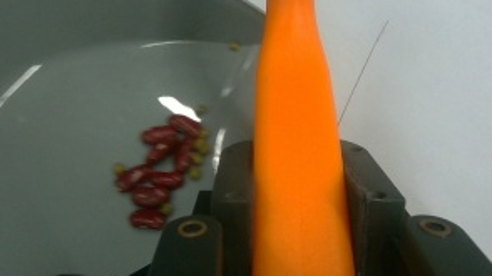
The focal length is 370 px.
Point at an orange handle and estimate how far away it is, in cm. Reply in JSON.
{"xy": [298, 101], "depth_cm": 9.7}
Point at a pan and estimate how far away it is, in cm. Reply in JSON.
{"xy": [30, 168], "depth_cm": 15.7}
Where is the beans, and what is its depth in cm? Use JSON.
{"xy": [159, 171], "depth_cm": 15.9}
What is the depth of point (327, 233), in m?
0.08
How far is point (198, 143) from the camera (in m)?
0.16
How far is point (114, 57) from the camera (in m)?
0.18
